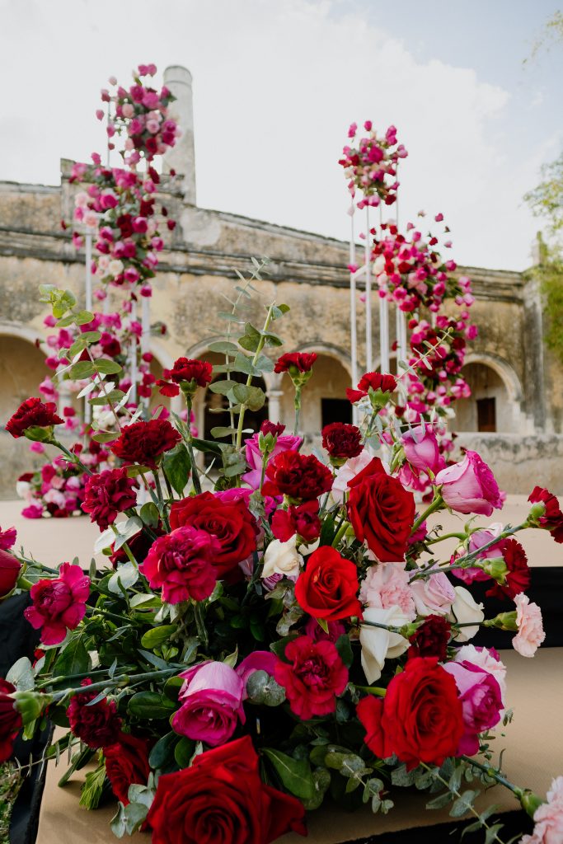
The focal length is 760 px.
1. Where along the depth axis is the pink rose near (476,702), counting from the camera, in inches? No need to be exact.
Roughly 22 in
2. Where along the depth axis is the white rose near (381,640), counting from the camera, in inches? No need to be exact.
Roughly 22 in
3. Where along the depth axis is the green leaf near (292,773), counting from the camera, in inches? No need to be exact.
Roughly 22 in
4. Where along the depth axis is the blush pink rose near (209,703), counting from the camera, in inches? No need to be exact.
Roughly 20 in
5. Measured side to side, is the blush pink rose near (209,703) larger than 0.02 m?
Yes
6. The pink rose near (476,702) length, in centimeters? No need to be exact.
Roughly 6 cm
